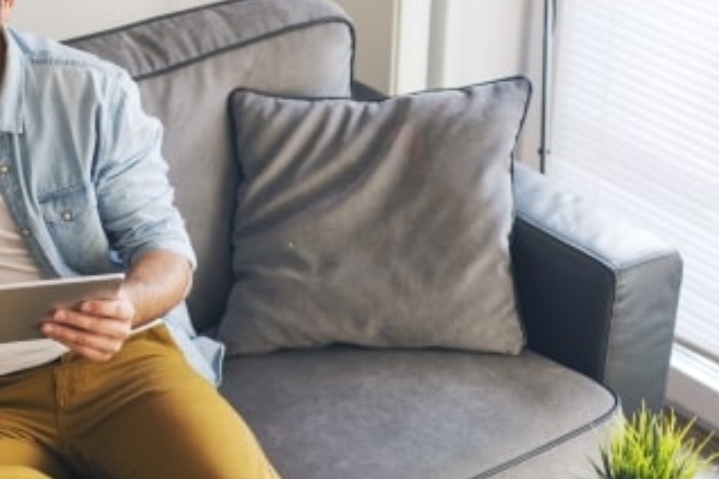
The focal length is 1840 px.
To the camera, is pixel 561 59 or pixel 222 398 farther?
pixel 561 59

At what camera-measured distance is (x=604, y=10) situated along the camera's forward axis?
3.49 meters

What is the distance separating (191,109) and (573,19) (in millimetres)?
1013

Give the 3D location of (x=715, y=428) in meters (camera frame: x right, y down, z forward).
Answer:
(0.66, 0.35, 3.47)

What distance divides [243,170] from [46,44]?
1.45 feet

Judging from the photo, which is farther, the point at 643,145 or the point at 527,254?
the point at 643,145

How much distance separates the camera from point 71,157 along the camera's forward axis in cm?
253

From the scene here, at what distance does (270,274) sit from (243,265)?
6cm

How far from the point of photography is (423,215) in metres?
2.84

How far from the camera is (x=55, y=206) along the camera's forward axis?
8.29ft

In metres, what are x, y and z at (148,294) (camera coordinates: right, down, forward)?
(-0.29, 0.07, 2.48)

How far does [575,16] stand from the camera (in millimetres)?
3567

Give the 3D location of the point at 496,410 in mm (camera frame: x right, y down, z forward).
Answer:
(199, 249, 2695)

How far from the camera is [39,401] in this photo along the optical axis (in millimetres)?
2468

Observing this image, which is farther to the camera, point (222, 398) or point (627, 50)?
point (627, 50)

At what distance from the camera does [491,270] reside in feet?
9.30

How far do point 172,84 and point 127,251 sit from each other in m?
0.37

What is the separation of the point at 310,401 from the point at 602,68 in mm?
1147

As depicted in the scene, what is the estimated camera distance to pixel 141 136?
2.61 meters

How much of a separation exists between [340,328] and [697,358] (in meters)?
0.94

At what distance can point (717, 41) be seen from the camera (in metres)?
3.26
